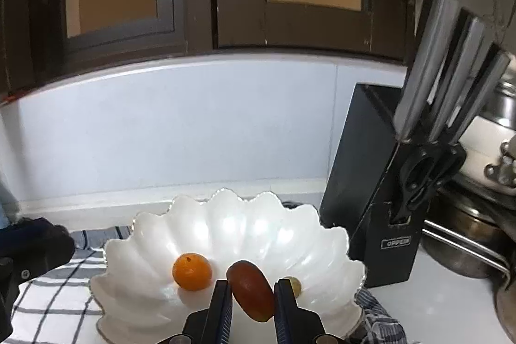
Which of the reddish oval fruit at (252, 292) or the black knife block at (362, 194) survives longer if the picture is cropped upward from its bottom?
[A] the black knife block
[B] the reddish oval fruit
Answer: A
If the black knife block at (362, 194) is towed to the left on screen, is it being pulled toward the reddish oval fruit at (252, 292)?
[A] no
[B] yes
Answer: B
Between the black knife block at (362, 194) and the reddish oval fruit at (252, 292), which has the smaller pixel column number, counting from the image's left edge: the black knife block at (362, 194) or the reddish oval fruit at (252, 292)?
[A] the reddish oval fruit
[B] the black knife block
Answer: A
